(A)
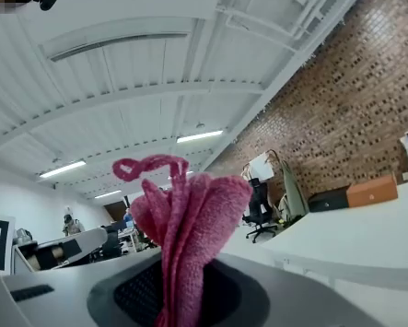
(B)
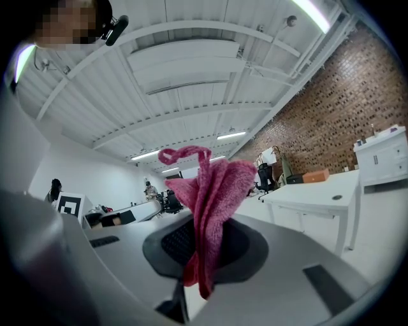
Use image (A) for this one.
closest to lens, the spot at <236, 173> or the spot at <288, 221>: The spot at <288, 221>
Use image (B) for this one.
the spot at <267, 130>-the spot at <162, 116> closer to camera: The spot at <162, 116>
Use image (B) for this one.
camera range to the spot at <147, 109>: 6 ft
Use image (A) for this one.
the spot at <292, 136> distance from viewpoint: 8 ft
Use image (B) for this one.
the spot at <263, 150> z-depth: 12 ft
